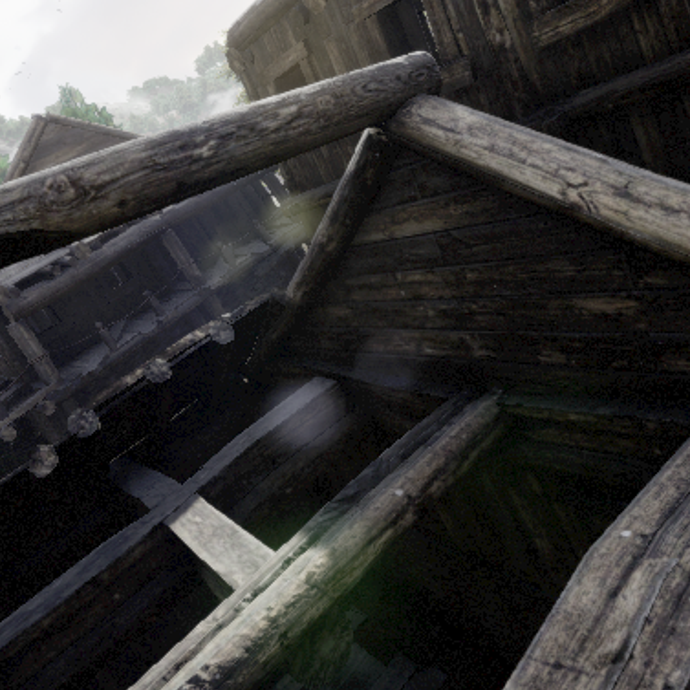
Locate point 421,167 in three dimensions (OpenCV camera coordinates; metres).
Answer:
(0.60, -1.44, 4.66)

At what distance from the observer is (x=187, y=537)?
5122mm

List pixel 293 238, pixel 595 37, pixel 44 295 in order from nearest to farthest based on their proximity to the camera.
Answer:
pixel 595 37 → pixel 44 295 → pixel 293 238

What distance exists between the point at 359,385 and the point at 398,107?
125 inches

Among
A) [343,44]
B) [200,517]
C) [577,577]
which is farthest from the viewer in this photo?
[343,44]

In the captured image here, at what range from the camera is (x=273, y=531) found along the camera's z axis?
9410 mm

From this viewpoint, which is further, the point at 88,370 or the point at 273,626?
the point at 88,370

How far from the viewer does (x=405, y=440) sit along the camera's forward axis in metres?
5.13

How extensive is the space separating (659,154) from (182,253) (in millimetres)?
12264

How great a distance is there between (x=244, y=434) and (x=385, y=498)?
2321 mm

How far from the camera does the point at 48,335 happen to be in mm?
15310

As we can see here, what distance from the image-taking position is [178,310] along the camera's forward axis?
1530cm

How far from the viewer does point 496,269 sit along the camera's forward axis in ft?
15.2

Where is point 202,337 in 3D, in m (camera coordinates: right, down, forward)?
(-1.62, -0.11, 6.47)

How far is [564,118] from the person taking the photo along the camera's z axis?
609 centimetres

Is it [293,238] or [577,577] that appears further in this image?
[293,238]

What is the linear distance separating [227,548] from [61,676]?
1.93m

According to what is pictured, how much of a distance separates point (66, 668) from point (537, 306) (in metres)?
4.94

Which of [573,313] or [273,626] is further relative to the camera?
[573,313]

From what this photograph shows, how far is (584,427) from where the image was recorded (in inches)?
181

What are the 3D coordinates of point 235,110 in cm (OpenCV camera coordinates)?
(-74, -158, 378)

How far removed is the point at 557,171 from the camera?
3777mm

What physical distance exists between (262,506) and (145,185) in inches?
149
